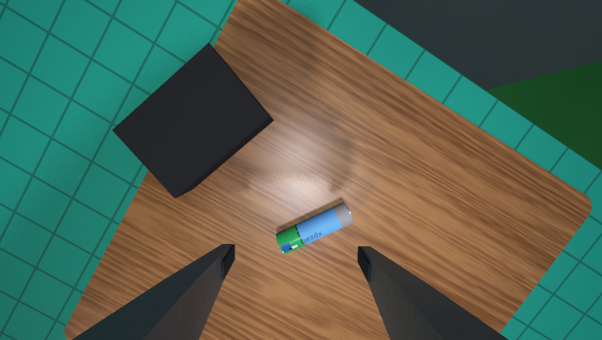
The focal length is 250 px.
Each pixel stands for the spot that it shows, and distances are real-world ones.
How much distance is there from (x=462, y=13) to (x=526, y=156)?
1.692 feet

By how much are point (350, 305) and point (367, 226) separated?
0.084 meters

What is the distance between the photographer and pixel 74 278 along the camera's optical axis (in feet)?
0.798

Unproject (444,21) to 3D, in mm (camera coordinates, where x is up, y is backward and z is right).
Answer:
(373, -639, 362)

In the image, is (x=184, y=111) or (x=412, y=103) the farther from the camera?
(x=412, y=103)

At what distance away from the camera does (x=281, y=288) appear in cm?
25.1

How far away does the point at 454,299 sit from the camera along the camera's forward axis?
0.258 m

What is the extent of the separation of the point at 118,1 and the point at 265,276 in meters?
0.285

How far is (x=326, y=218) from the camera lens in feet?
0.733

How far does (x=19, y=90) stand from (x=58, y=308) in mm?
216

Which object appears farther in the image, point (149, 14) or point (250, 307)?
point (250, 307)

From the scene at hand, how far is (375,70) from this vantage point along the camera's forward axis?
0.745 feet

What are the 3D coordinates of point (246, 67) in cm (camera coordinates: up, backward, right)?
(9.2, -22.3, -4.9)

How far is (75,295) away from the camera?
0.245 m

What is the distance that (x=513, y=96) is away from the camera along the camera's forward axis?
1103 millimetres

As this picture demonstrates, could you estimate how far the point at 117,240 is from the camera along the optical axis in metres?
0.239

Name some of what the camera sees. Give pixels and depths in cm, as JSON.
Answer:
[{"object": "box", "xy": [193, 122], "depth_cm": 19.0}, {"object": "battery", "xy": [314, 228], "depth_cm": 22.2}]
